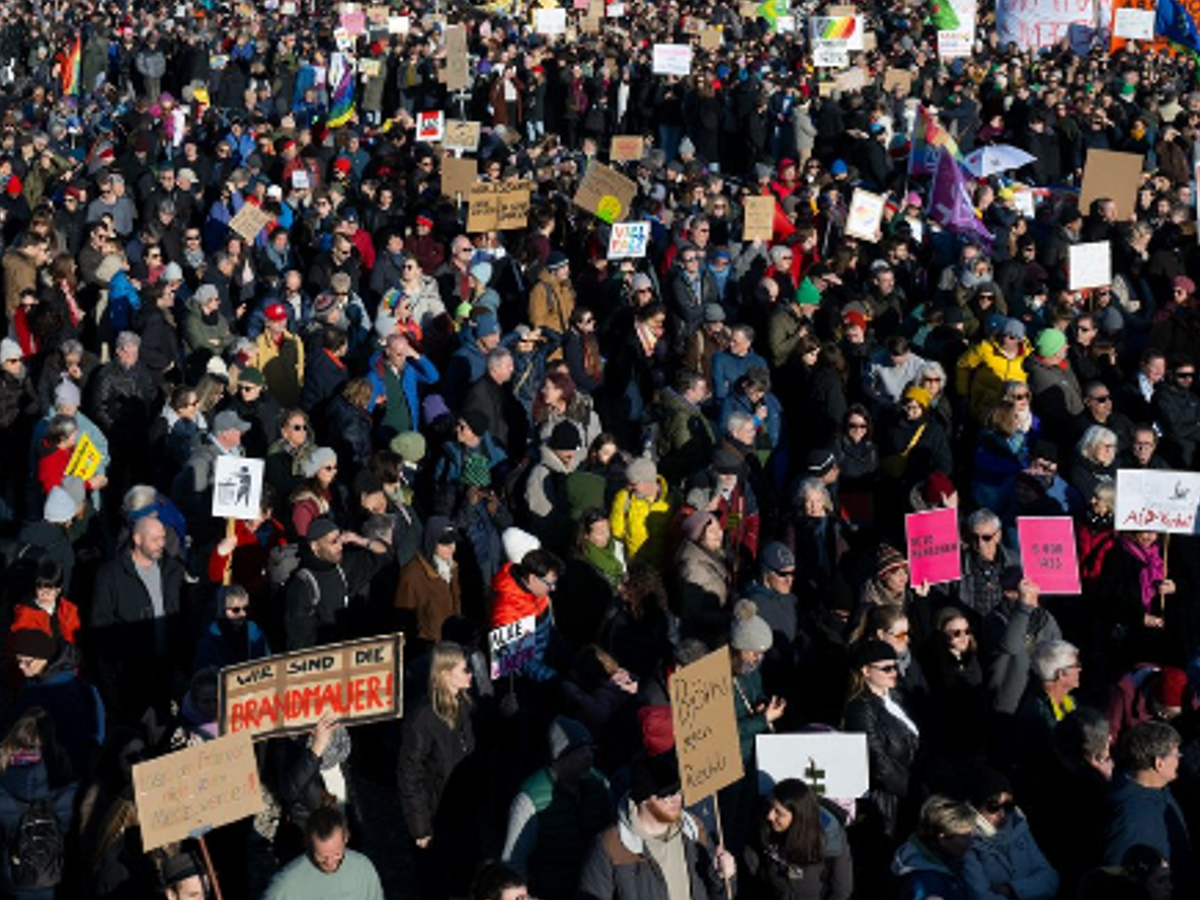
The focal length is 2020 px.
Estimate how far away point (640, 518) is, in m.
7.172
